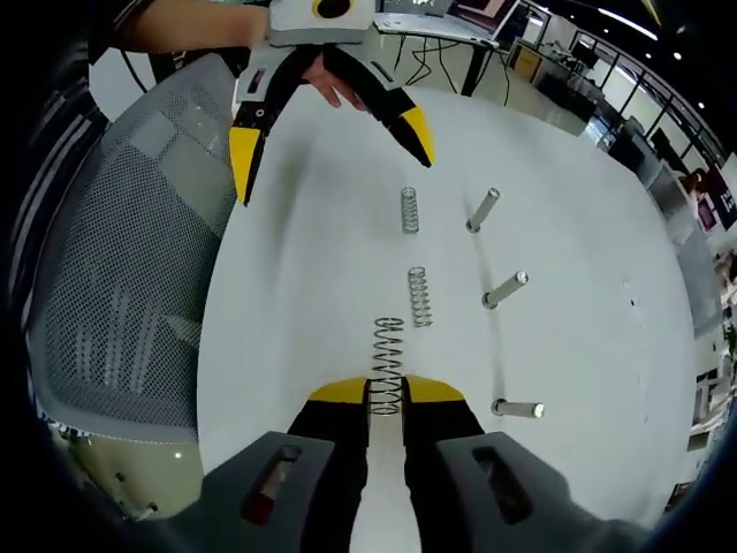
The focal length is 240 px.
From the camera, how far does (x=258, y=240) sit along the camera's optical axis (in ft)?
0.730

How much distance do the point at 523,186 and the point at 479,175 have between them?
76 millimetres

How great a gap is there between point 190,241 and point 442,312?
267mm

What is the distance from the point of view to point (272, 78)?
0.116m

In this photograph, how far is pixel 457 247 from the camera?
238 millimetres

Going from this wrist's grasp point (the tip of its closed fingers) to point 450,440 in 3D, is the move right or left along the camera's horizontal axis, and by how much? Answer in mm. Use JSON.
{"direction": "right", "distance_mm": 17}

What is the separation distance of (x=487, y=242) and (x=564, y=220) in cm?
16.9

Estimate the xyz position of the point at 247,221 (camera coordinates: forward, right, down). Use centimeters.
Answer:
(23.0, -14.1, -5.4)

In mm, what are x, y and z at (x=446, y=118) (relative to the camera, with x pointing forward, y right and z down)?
(356, 119, -271)

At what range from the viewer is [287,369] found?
0.575 ft

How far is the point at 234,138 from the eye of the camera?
11.6 cm

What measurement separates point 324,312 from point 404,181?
0.576ft

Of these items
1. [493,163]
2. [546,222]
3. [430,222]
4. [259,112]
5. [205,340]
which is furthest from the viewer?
[493,163]

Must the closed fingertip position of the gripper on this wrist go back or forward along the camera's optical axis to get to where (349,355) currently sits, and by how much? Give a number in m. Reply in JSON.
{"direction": "forward", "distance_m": 0.060}

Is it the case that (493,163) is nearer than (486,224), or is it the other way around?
(486,224)

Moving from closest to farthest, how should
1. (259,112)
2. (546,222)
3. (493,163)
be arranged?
(259,112)
(546,222)
(493,163)

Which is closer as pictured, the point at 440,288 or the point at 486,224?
the point at 440,288

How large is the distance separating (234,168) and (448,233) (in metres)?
0.204

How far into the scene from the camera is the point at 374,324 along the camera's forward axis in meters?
0.198

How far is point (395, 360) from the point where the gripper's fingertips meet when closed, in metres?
0.063

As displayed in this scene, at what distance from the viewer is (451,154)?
30.6 cm

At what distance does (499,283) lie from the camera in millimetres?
224

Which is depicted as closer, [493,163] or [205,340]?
[205,340]

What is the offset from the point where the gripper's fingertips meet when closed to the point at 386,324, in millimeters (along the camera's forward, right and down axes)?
(72, 3, -19)

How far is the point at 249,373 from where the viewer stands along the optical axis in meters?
0.169

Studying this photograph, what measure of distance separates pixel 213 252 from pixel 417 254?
0.227 meters

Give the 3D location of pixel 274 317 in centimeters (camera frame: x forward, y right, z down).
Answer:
(19.2, -8.9, 3.9)
